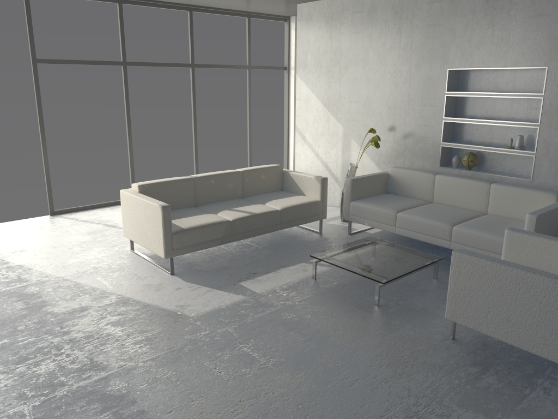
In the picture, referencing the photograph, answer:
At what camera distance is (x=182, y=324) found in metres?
3.16

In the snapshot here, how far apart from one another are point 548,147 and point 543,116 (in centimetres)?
27

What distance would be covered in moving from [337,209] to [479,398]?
12.3 ft

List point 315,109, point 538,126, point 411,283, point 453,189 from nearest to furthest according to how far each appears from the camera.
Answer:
point 411,283
point 538,126
point 453,189
point 315,109

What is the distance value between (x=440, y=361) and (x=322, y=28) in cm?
445

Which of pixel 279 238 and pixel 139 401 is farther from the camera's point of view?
pixel 279 238

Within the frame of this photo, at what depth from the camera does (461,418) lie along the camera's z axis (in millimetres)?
2292

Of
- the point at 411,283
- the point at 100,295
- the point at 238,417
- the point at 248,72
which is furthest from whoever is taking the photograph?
the point at 248,72

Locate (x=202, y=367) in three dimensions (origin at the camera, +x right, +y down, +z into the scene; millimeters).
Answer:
(-425, 879, 2683)

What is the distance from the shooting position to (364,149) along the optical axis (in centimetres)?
531

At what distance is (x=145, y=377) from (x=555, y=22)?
4.13 m

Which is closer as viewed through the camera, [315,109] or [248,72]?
[315,109]

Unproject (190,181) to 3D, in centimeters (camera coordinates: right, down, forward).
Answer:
(-84, -26, 459)

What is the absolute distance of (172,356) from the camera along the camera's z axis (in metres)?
2.79

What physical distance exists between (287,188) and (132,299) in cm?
233

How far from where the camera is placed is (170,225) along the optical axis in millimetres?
3853

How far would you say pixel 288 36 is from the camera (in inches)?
292

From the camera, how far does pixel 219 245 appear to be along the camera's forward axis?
15.4 ft

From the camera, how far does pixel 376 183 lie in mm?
5144

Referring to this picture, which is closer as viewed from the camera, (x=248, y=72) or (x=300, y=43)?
(x=300, y=43)

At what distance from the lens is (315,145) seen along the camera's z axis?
635 centimetres

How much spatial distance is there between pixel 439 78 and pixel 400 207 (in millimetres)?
1381

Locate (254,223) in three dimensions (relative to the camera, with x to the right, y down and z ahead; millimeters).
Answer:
(-226, 132, 4402)
